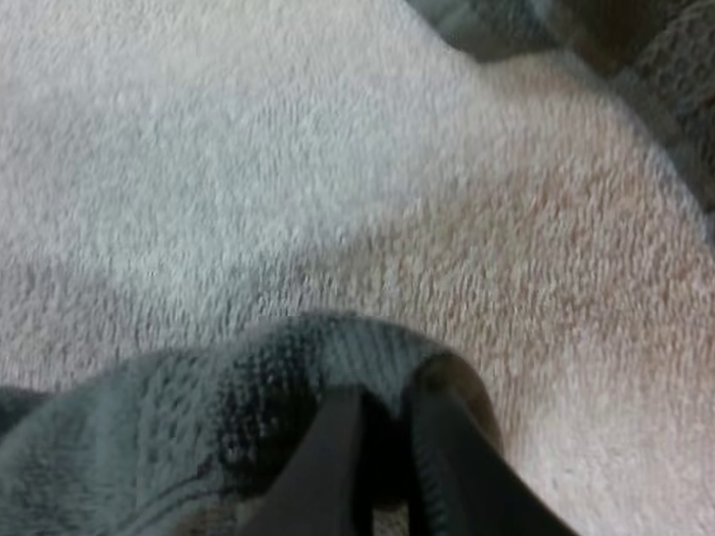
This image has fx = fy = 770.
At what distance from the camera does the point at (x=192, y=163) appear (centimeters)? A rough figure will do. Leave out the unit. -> 30
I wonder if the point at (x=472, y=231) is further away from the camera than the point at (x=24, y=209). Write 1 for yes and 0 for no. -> 0
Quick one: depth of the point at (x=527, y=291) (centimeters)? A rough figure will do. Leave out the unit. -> 26
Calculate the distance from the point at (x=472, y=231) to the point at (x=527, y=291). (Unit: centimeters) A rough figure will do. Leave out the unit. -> 3
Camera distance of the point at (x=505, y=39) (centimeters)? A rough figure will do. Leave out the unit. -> 26
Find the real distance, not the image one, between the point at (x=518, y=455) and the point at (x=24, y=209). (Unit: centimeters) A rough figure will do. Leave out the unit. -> 22
